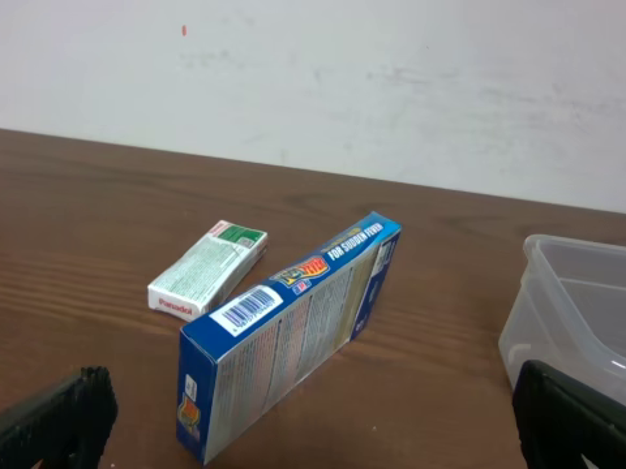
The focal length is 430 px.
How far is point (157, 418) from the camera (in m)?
0.263
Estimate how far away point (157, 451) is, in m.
0.246
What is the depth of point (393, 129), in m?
0.583
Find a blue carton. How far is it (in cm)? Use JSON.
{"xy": [290, 332], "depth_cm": 23.6}
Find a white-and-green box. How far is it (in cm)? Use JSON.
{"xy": [208, 269], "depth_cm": 35.1}
